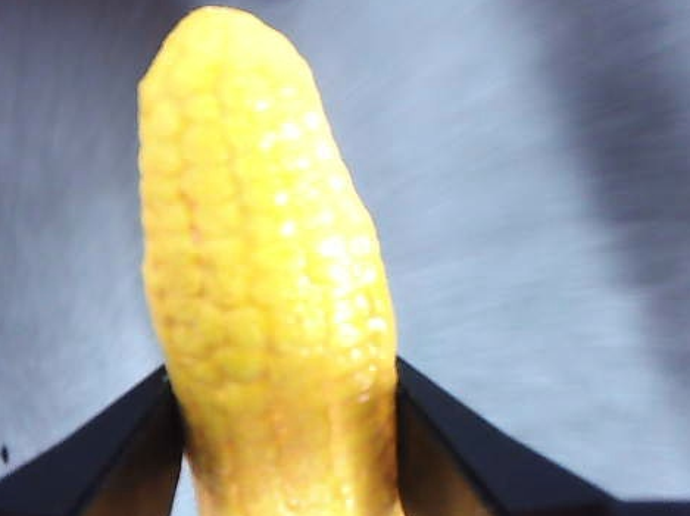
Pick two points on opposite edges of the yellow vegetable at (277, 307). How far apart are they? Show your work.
Real span ≈ 3.8 cm
Edges: (157, 332), (387, 286)
Span in pixels = √((387 - 157)² + (332 - 286)²) = 235 px
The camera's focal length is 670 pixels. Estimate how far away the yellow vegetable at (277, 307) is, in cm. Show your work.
Depth = focal length × real span / span in pixels = 670 × 3.8 / 235 = 10.8 cm
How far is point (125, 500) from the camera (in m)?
0.094
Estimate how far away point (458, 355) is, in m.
0.231
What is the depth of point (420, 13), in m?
0.225
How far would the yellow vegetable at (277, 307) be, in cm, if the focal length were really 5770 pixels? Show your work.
Depth = focal length × real span / span in pixels = 5770 × 3.8 / 235 = 93.3 cm
